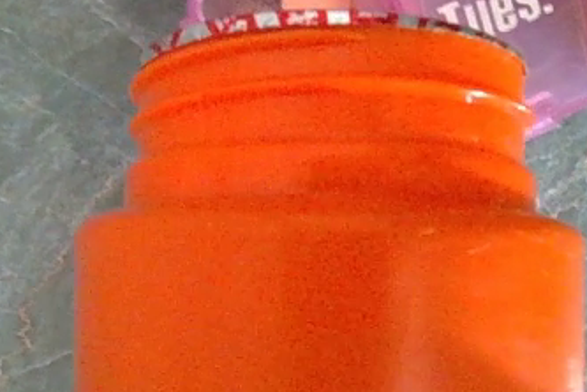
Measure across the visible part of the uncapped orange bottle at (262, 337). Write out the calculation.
Actual span: about 4.8 cm
Endpoints: (76, 337), (584, 337)
Apparent span = 584 - 76 = 508 px
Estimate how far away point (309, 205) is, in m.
0.056
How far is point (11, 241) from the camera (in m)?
0.125
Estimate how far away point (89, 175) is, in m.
0.123
